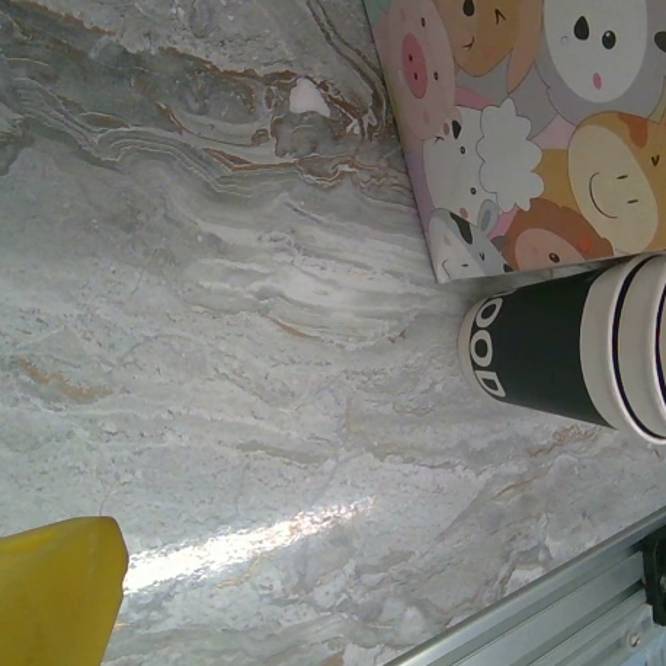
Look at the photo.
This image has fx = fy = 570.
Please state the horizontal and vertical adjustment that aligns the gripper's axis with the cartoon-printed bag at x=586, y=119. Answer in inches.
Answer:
2.5 inches right / 2.1 inches up
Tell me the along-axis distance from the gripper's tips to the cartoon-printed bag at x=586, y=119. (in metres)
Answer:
0.149 metres
